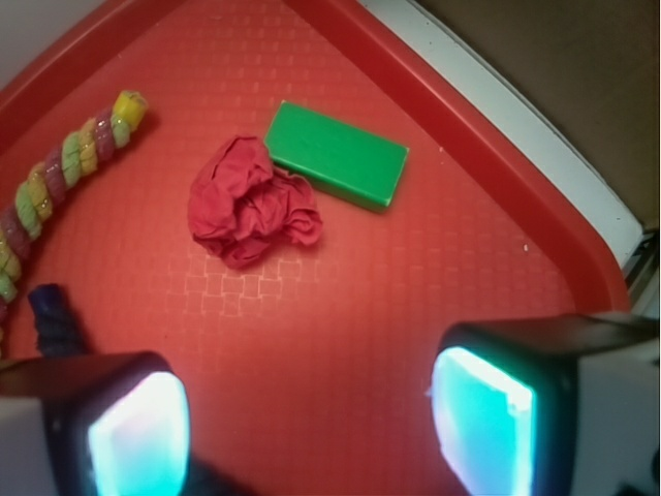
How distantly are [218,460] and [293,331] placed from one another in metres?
0.064

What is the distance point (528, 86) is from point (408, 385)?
0.165 m

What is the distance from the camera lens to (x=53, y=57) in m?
0.155

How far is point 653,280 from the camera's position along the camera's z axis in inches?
6.25

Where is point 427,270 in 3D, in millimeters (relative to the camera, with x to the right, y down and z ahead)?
(52, 8, 157)

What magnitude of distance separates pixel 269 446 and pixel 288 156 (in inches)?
4.95

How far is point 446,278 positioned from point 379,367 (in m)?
0.051

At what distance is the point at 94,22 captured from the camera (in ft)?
0.518

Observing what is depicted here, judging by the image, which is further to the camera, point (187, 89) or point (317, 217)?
point (187, 89)

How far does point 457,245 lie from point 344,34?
11.9 centimetres

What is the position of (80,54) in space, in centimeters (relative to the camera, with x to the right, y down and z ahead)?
(-11.9, -10.1, 16.1)

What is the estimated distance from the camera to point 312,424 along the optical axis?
145mm

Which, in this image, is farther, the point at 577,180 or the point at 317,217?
the point at 577,180

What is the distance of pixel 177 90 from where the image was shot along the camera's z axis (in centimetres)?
16.7

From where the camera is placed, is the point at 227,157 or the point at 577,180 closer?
the point at 227,157

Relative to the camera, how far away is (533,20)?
145 mm

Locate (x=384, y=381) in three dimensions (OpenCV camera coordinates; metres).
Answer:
(0.031, 0.057, 0.149)

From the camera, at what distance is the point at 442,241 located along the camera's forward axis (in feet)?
0.522

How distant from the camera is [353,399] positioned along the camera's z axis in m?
0.147

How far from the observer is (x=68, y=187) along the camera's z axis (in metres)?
0.152

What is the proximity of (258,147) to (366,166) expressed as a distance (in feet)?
0.159
